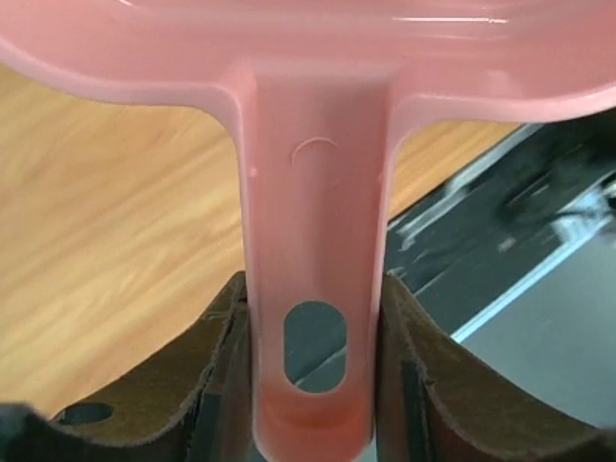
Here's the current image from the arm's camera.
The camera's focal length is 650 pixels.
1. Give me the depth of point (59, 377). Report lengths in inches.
It's roughly 17.6 inches from the lens.
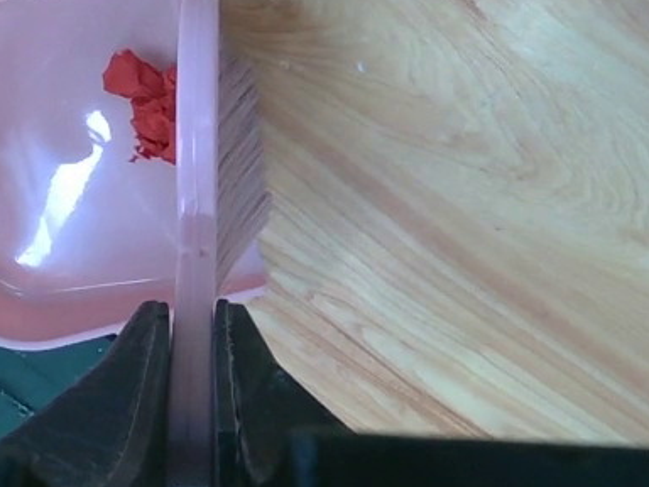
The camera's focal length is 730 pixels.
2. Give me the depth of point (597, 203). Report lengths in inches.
It's roughly 11.2 inches from the lens.
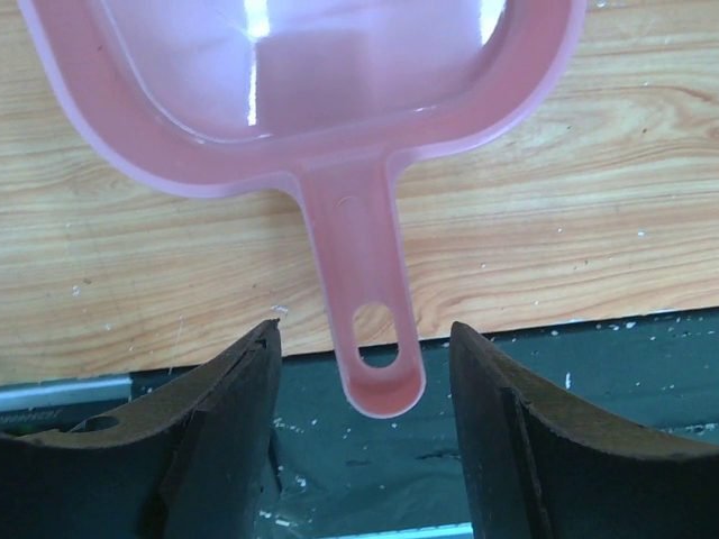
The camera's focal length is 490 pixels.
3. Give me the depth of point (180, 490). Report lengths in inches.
It's roughly 2.7 inches from the lens.
